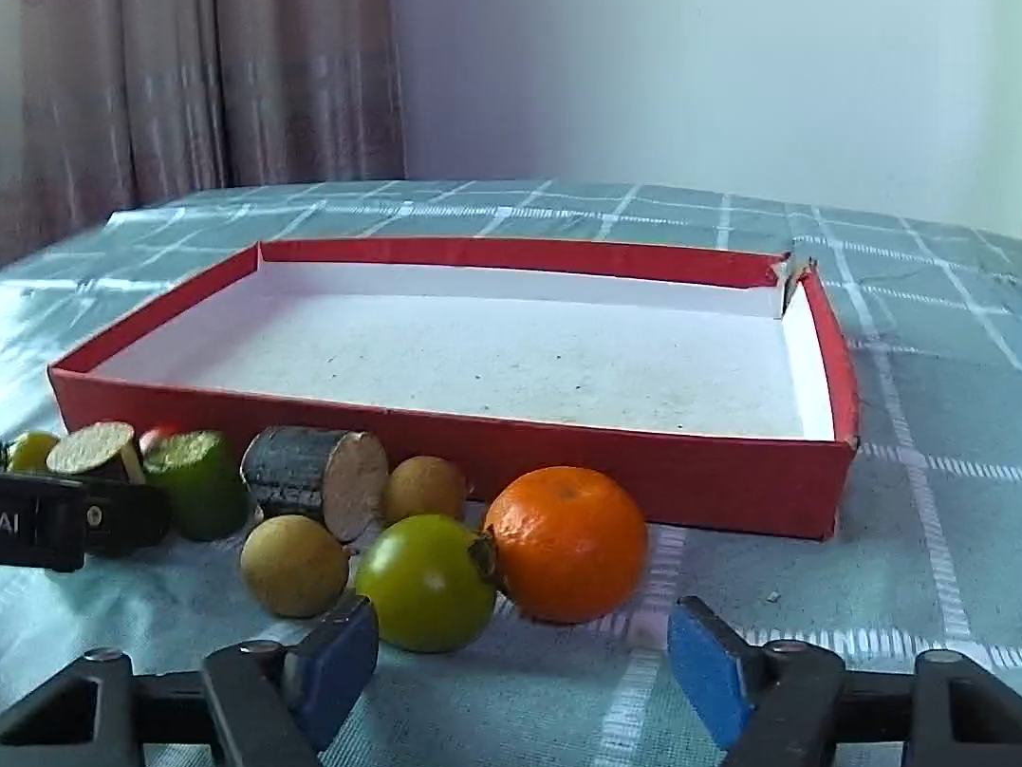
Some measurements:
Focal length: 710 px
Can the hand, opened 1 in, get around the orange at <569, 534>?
No.
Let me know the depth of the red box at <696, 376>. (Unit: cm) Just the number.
30.4
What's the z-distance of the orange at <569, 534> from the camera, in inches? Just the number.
6.8
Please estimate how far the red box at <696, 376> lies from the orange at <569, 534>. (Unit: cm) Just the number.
15.6
